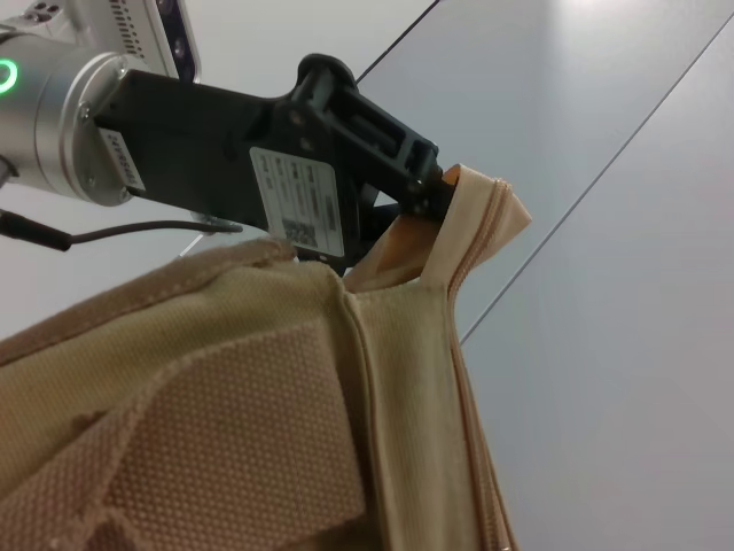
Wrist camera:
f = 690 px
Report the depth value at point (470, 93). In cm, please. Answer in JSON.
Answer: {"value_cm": 77.8}
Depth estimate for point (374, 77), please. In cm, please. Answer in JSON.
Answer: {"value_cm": 85.3}
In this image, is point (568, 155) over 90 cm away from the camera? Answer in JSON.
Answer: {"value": false}
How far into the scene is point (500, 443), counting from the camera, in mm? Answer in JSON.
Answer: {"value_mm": 524}
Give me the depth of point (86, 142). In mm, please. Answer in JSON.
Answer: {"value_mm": 233}
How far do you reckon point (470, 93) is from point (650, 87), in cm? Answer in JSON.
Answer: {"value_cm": 18.7}
